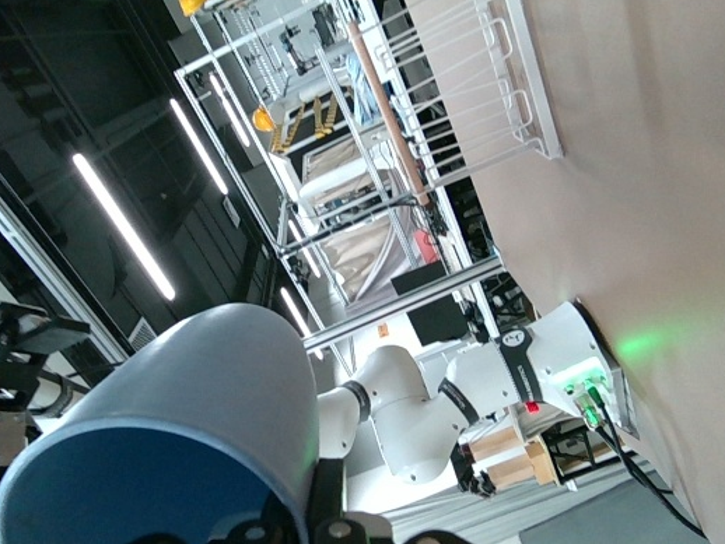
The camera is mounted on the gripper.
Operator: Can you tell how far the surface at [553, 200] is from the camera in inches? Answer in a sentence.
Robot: The surface at [553, 200] sits about 33.3 inches away.
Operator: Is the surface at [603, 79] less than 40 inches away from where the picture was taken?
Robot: Yes
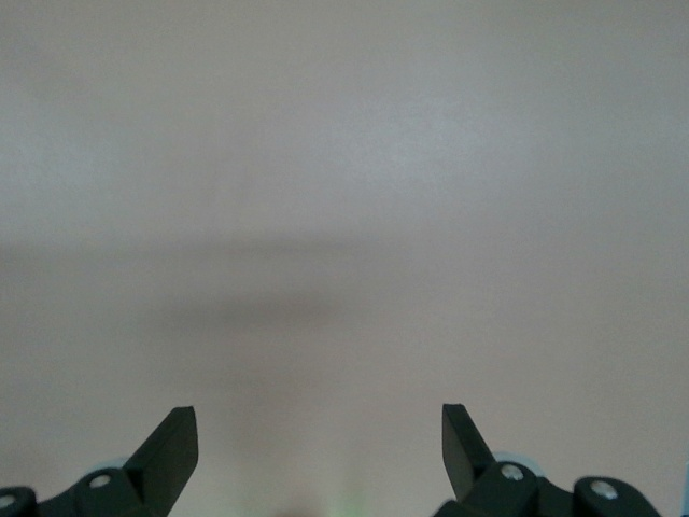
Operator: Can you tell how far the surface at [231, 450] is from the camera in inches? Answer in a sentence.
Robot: The surface at [231, 450] sits about 27.7 inches away.
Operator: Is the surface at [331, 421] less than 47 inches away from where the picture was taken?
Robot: Yes
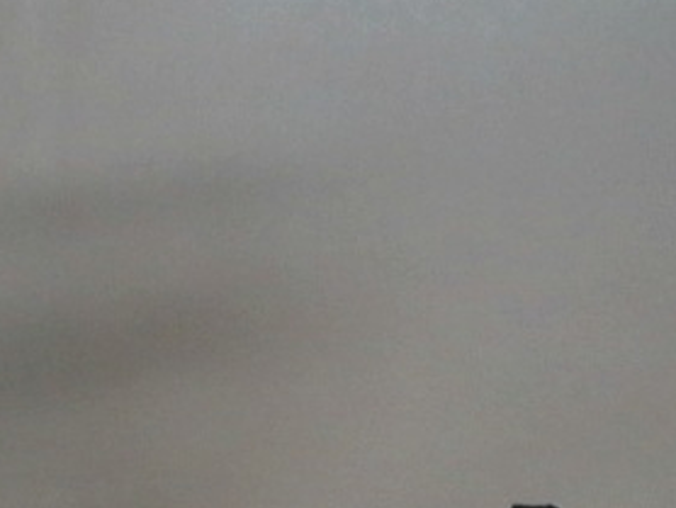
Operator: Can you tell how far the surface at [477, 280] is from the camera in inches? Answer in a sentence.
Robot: The surface at [477, 280] sits about 25.3 inches away.
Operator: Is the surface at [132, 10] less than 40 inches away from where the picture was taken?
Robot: Yes
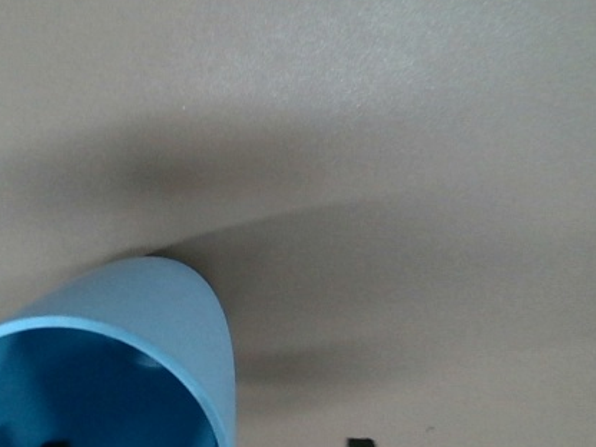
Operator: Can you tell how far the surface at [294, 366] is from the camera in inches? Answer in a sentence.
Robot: The surface at [294, 366] sits about 9.3 inches away.
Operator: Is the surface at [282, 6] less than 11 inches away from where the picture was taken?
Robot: Yes
